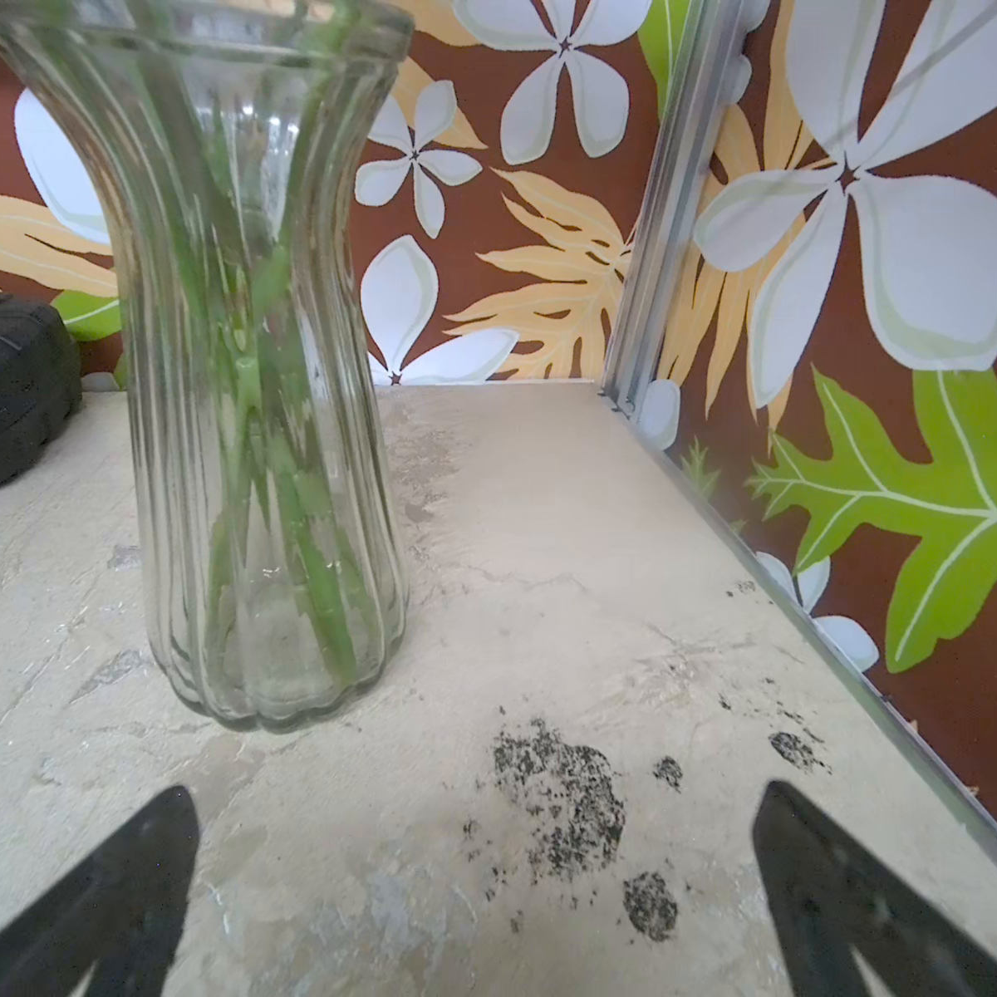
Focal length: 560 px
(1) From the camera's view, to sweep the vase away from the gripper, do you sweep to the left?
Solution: Yes
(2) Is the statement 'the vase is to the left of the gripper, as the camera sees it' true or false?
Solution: True
